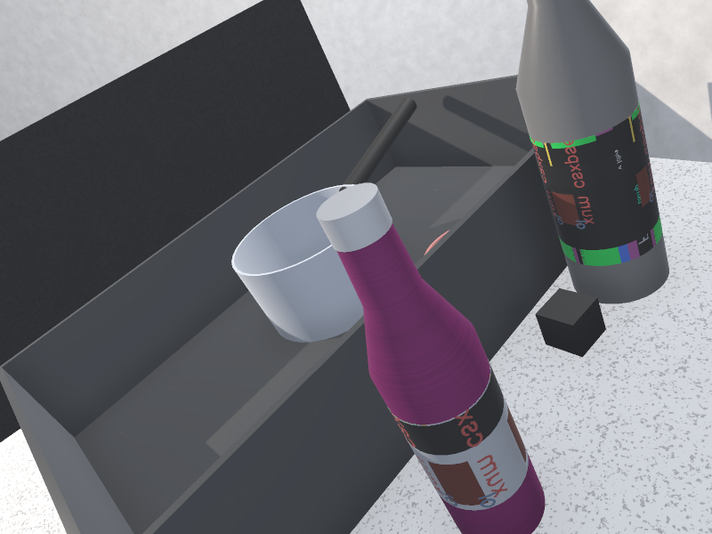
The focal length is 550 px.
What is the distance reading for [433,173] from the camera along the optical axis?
804mm

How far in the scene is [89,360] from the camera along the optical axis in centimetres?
63.2

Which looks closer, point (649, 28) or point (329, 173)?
point (329, 173)

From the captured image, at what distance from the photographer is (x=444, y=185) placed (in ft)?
2.477

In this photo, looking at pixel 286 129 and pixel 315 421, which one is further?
pixel 286 129

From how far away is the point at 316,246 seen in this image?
702 mm

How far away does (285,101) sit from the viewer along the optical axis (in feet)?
3.501

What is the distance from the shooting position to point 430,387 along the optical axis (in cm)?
26.1

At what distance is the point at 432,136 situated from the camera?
0.784m

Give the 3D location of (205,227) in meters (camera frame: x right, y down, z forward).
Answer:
(-0.192, -0.050, 0.698)

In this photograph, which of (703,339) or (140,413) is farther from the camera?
(140,413)

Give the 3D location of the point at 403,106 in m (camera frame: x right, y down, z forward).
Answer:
(0.062, -0.208, 0.710)

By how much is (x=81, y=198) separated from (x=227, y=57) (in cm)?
35.7

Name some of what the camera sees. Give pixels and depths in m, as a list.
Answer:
- bottle (433, 375): 0.260 m
- pot (297, 235): 0.689 m
- block (570, 321): 0.406 m

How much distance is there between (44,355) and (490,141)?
59.1 cm

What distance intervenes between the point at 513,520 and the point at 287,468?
0.450 feet

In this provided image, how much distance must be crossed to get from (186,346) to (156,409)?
106mm

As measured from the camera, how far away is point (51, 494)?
355mm
